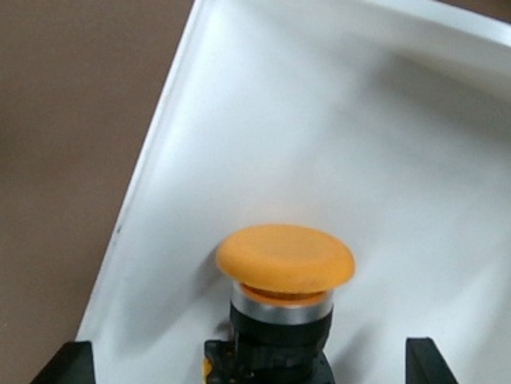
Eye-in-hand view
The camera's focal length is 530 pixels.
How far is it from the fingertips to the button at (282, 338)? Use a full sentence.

The distance separating the button at (282, 338) from the fingertips is 0.020 m.

